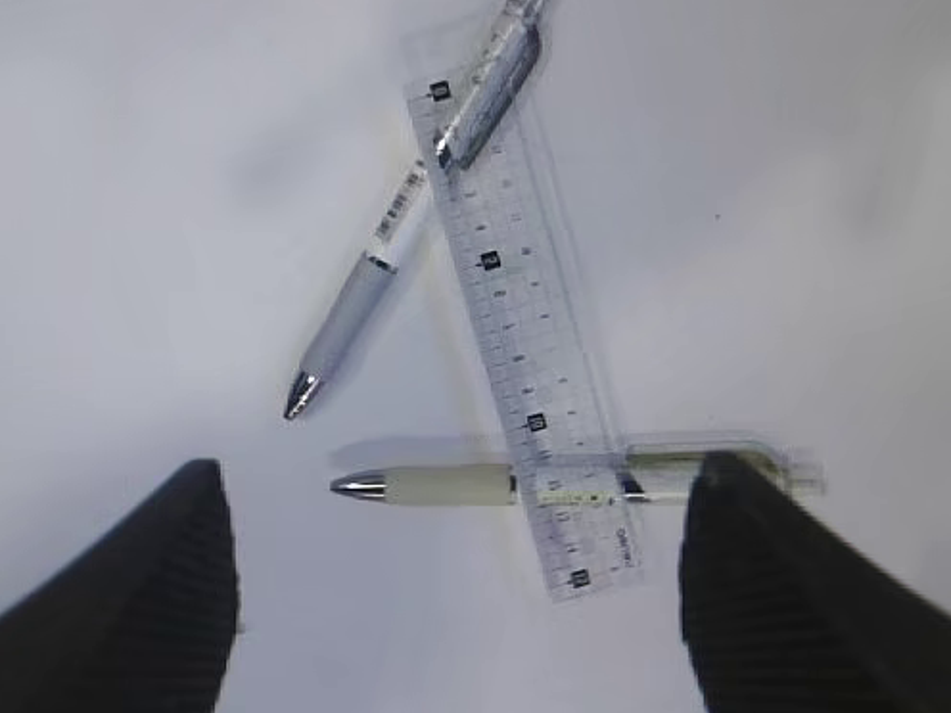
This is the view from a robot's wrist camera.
Up or down, and how much, to bring the fingers in line with the grey pen located at <505, 62> in the wrist camera picture (millimeters)? Reply in plain English. The gripper's vertical error to the grey pen located at <505, 62>, expressed in its own frame, is 20 millimetres up.
How much more forward travel do the fingers need to be level with the grey pen located at <505, 62> (millimeters)? Reply in plain English. The axial distance from the jaws to the grey pen located at <505, 62> is 169 millimetres.
Which way to the grey pen located at <505, 62> from the tool tip, left or right? Reply in plain English. To center on the grey pen located at <505, 62>, the arm must translate right.
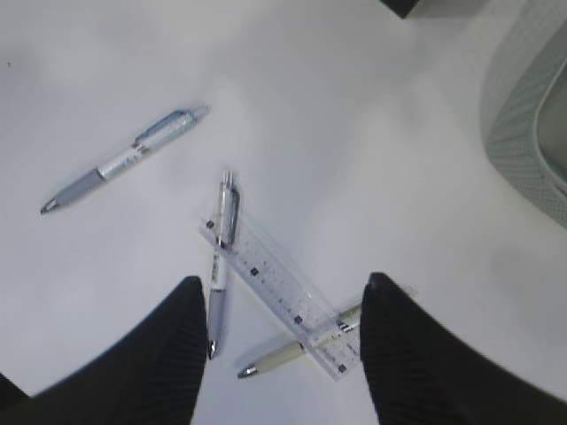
How much more forward travel do the fingers need to be level with the grey pen located at <180, 121> (millimeters)? Reply in plain English. The axial distance from the jaws to the grey pen located at <180, 121> is 236 millimetres.
Which way to the ruler located at <254, 257> from the tool tip, left or right? Reply in plain English. To center on the ruler located at <254, 257>, the arm must translate left.
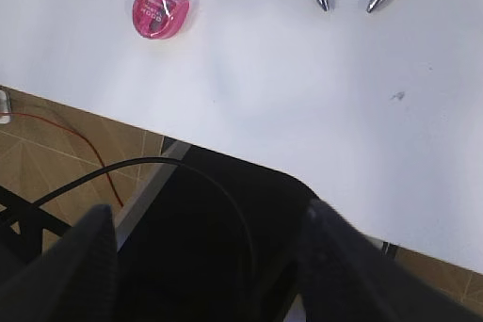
How much more forward travel do the fingers need to be level with the pink translucent pencil sharpener located at <162, 4> (millimeters)? Reply in plain English. The axial distance from the jaws to the pink translucent pencil sharpener located at <162, 4> is 235 millimetres.
Which way to the pink translucent pencil sharpener located at <162, 4> from the tool tip, left or right? Reply in plain English. To center on the pink translucent pencil sharpener located at <162, 4>, the arm must translate left.
